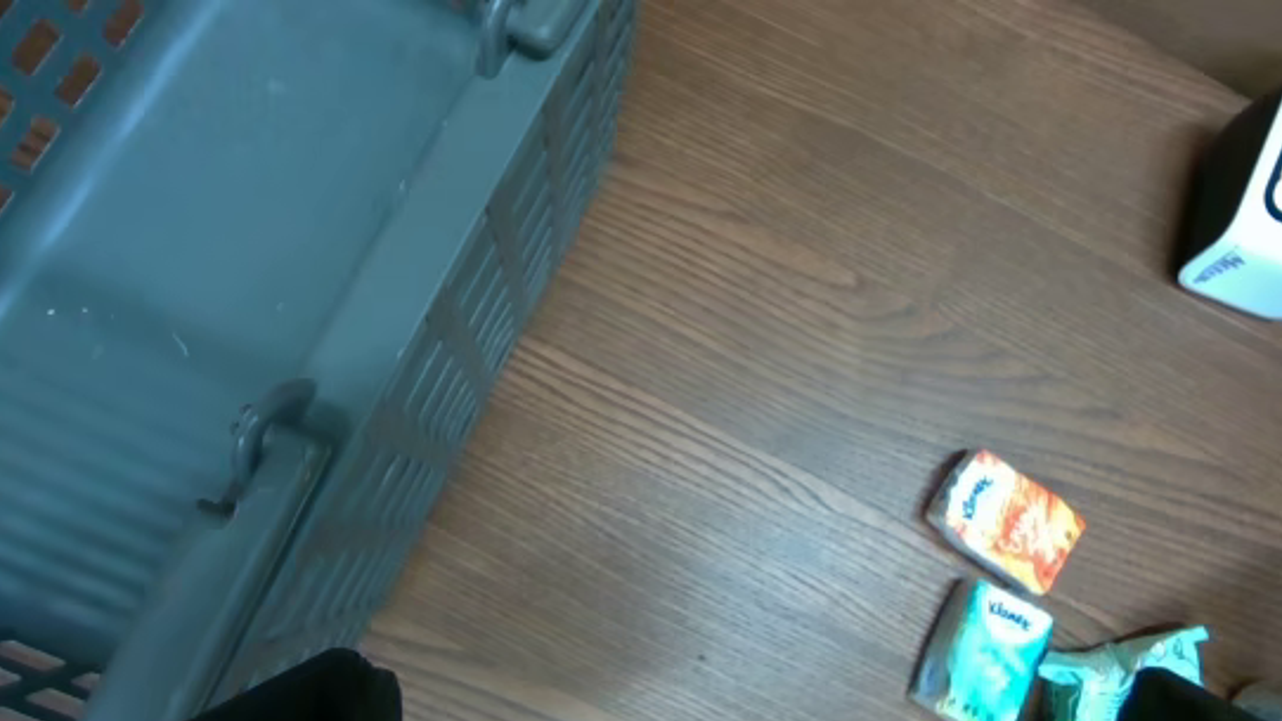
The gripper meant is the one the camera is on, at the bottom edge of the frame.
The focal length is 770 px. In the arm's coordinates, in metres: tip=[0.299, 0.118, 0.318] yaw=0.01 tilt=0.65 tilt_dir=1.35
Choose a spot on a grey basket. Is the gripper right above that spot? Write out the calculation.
Grey basket: at (294, 173)
Spot straight below the gripper: (643, 596)
Offset right in the picture ≈ -0.188 m
Offset up in the picture ≈ 0.213 m
Picture right, in the arm's axes = (cos(yaw), sin(yaw)) = (cos(0.01), sin(0.01)) = (1.000, 0.010)
Picture up, in the arm's axes = (-sin(yaw), cos(yaw)) = (-0.010, 1.000)
Move = offset right × picture right + offset up × picture up = -0.188 × (1.000, 0.010) + 0.213 × (-0.010, 1.000) = (-0.190, 0.211) m
Goal = tip + move = (0.299, 0.118) + (-0.190, 0.211) = (0.109, 0.329) m
Distance to move = √((-0.190)² + 0.211²) = 0.284 m
Lined up (within 0.02 m)? 0.284 ≥ 0.02, so no
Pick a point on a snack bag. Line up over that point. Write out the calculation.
Snack bag: at (1011, 523)
Spot straight below the gripper: (643, 596)
Offset right in the picture ≈ 0.197 m
Offset up in the picture ≈ 0.042 m
Picture right, in the arm's axes = (cos(yaw), sin(yaw)) = (cos(0.01), sin(0.01)) = (1.000, 0.010)
Picture up, in the arm's axes = (-sin(yaw), cos(yaw)) = (-0.010, 1.000)
Move = offset right × picture right + offset up × picture up = 0.197 × (1.000, 0.010) + 0.042 × (-0.010, 1.000) = (0.197, 0.044) m
Goal = tip + move = (0.299, 0.118) + (0.197, 0.044) = (0.496, 0.162) m
Distance to move = √(0.197² + 0.044²) = 0.202 m
Already lined up (within 0.02 m)? 0.202 ≥ 0.02, so no
